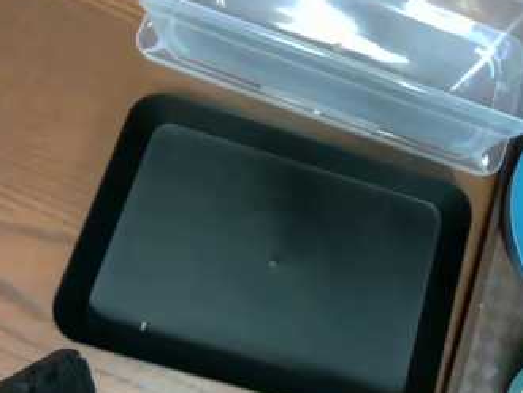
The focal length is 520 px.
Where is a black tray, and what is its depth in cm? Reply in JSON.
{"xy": [265, 265], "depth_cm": 39.9}
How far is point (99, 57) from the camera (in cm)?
42.4
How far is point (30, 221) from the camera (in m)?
0.387
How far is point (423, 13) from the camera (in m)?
0.462
